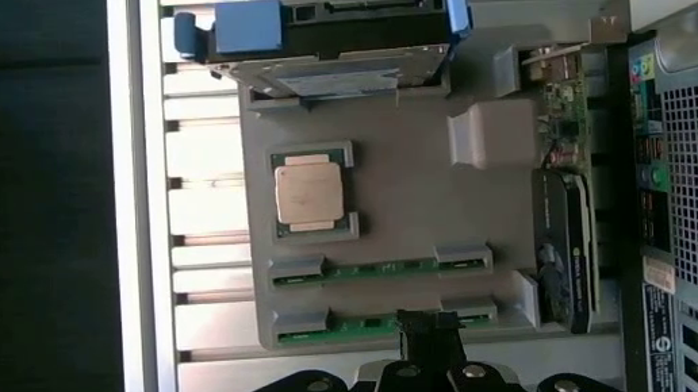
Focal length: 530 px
For the square silver processor near (309, 180), the width is 4.3 cm.
Along the camera's viewing axis, the square silver processor near (309, 180) is 34.8 cm out.
